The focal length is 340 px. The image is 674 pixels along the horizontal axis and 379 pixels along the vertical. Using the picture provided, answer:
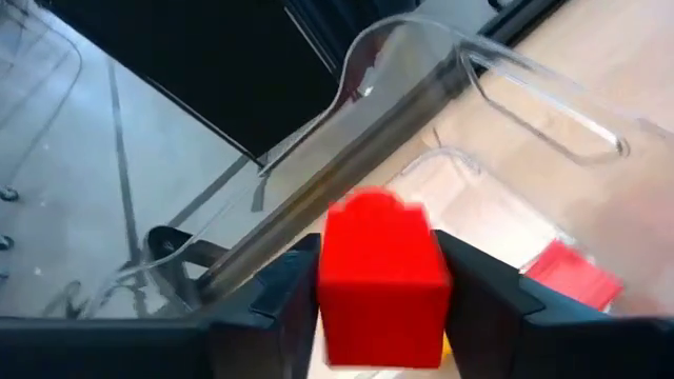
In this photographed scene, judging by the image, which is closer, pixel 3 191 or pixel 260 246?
pixel 260 246

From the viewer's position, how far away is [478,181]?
229 mm

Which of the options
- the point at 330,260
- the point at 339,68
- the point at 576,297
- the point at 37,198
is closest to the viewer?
the point at 330,260

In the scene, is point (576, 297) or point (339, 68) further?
point (339, 68)

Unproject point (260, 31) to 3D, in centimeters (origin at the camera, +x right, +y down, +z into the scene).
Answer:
(-26.8, -54.9, 115.0)

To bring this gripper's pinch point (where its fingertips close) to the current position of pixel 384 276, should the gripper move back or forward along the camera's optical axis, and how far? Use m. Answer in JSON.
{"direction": "back", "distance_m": 0.029}

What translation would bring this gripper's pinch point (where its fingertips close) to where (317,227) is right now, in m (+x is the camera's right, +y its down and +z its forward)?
(-0.028, 0.009, 0.164)

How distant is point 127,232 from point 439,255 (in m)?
2.280

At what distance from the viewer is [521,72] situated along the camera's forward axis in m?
0.245

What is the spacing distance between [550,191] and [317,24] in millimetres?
1207

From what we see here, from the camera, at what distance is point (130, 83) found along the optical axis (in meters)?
2.779

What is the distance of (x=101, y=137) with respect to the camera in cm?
264.9

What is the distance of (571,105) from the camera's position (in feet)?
0.721

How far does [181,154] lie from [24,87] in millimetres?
3031

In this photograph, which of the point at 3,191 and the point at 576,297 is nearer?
the point at 576,297

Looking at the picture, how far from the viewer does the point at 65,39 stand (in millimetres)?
3539

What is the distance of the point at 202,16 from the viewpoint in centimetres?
105.9

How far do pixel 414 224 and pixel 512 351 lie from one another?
44 mm

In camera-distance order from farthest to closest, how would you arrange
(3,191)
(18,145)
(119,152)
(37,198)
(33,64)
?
(33,64) → (18,145) → (3,191) → (37,198) → (119,152)

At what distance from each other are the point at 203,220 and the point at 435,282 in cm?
174.7

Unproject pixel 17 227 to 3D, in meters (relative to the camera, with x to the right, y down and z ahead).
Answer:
(-2.616, 0.281, 2.742)

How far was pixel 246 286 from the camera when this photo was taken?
71mm

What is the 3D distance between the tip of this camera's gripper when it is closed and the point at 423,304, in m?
0.031

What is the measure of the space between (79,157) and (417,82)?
3.248m

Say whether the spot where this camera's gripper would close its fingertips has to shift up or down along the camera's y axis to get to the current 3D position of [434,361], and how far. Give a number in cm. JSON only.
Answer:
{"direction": "down", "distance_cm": 2.5}

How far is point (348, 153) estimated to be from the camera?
26.6 centimetres

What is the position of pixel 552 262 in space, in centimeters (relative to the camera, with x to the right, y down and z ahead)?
(10.1, 3.3, 16.1)
